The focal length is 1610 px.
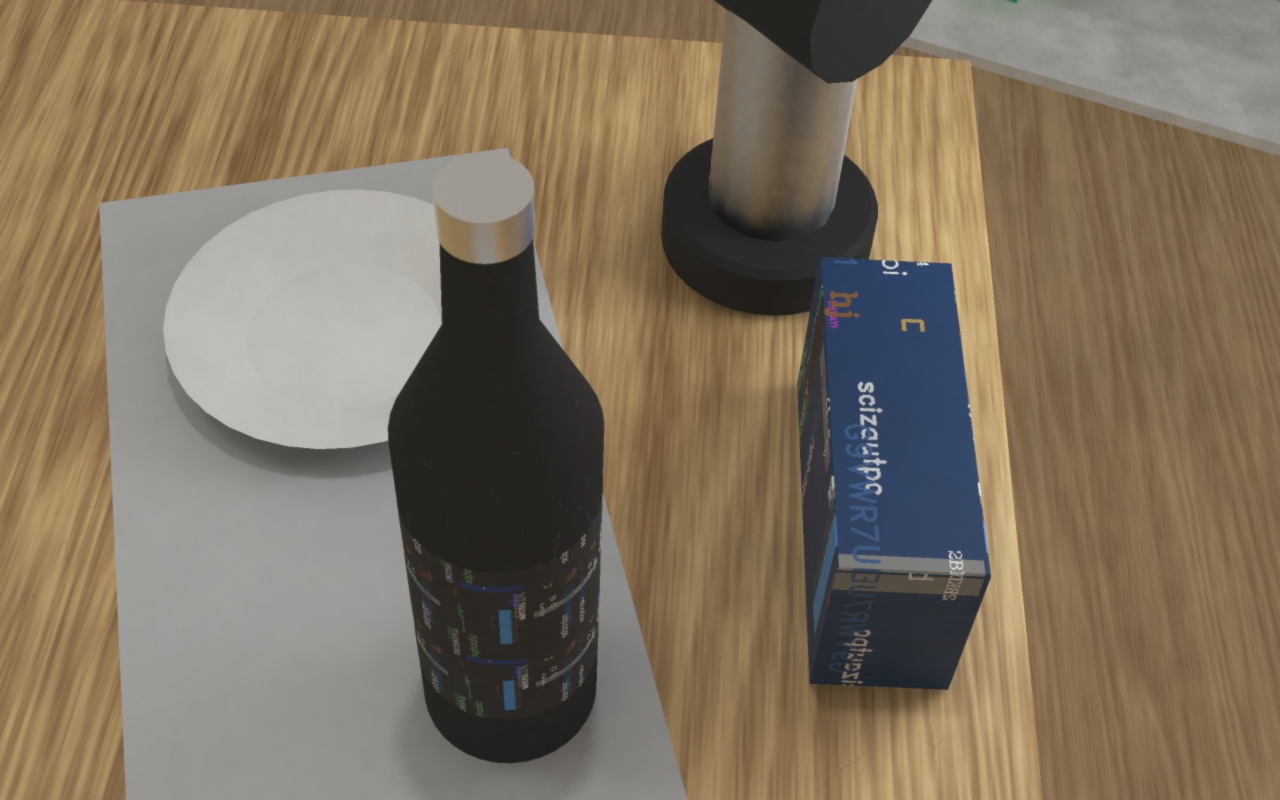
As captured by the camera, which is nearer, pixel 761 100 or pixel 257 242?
pixel 761 100

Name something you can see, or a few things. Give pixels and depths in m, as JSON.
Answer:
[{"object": "plate", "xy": [308, 316], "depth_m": 0.835}]

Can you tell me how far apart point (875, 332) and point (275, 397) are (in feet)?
0.979

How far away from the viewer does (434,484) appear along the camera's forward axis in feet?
1.774

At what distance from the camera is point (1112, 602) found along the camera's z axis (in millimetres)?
1486

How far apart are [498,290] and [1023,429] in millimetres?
1201

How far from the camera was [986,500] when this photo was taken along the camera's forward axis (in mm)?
783

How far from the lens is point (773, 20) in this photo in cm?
71.2

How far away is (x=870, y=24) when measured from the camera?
28.50 inches

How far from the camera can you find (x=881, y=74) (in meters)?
0.981

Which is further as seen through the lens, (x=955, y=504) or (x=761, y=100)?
(x=761, y=100)

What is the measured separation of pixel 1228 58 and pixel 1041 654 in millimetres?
901

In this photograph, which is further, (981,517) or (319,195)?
(319,195)

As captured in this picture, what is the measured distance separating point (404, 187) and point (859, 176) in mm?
253

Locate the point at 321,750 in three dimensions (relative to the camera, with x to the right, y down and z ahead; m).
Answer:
(-0.136, 0.150, 0.686)

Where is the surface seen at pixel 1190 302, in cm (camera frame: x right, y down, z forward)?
(59.2, -10.5, 172.7)

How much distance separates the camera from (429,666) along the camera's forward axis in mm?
651

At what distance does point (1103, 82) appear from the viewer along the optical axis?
1927 millimetres
